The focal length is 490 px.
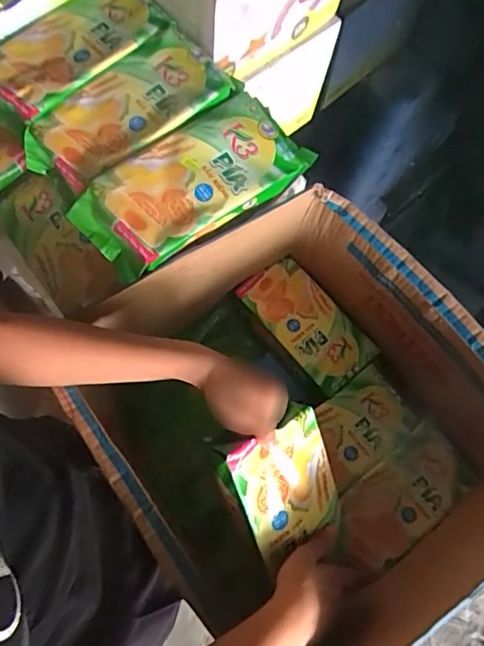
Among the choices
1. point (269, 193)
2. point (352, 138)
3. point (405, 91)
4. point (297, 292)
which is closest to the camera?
point (269, 193)

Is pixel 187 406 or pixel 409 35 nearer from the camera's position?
pixel 187 406

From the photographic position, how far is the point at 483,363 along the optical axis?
551 millimetres

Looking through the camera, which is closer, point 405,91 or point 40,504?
point 40,504

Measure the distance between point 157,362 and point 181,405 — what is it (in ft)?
0.640

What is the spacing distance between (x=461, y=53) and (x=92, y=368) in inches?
29.00

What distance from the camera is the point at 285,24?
60.3 centimetres

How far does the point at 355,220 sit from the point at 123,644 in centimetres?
49.6

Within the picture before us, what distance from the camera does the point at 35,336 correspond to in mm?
441

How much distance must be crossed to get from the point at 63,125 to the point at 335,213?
32.6 centimetres

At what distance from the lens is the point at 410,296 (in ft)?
1.932

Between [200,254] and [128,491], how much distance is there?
0.864 ft

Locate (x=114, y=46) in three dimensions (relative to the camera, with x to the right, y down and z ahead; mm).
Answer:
(-143, -309, 545)

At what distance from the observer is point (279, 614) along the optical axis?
416mm

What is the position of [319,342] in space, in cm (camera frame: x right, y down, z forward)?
(11.1, 2.7, 70.0)

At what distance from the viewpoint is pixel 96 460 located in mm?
475

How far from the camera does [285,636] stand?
16.00 inches

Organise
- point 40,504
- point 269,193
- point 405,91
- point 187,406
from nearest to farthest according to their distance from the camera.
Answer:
point 40,504 < point 269,193 < point 187,406 < point 405,91

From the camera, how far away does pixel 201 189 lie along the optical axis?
51.4cm

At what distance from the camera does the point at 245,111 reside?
21.07 inches

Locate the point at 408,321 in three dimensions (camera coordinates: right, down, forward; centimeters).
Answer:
(21.5, -0.2, 62.9)

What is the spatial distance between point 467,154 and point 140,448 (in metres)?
0.915

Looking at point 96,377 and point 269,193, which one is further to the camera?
point 269,193
